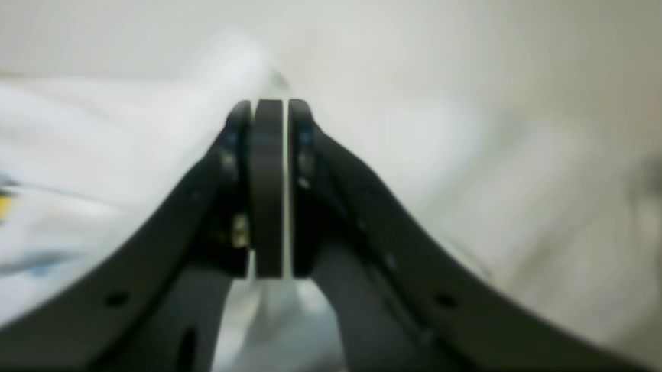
(1) Compare the depth of the spot at [157, 295] and the spot at [100, 127]; which is closer to the camera?
Solution: the spot at [157, 295]
(2) Where along the depth axis is the spot at [126, 51], counting from the camera? Roughly is fine.
Solution: 0.21 m
(3) How much distance separates the camera from the spot at [524, 40]? Roughly is fine.
Solution: 0.20 m
(4) Measure how far the spot at [655, 131] and the spot at [616, 311] are from each other. Roughly is fine.
Solution: 0.08 m
(5) i need the depth for the spot at [655, 131]
Roughly is fine.
Solution: 0.19 m
(6) Can you tell how far the spot at [616, 311] is from the camera? Roughly is fine.
Solution: 0.19 m
